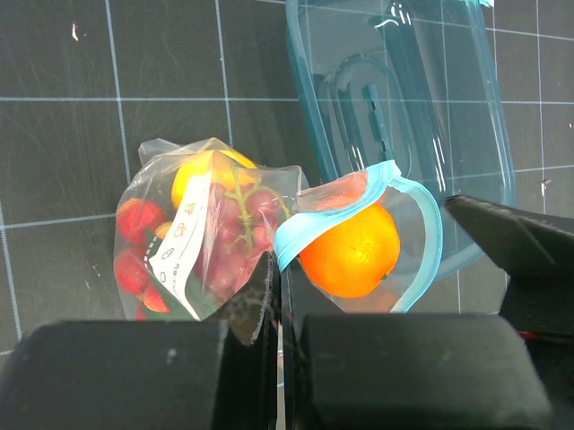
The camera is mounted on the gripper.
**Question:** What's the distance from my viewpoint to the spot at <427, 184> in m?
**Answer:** 0.484 m

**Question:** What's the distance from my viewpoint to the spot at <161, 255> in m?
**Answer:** 0.238 m

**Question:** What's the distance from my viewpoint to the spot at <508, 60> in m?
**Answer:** 0.541 m

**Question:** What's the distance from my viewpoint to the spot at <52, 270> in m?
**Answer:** 0.313 m

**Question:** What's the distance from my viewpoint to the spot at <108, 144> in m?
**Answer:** 0.328 m

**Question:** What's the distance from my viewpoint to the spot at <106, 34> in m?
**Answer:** 0.325 m

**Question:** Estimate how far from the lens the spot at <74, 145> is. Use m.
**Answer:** 0.317 m

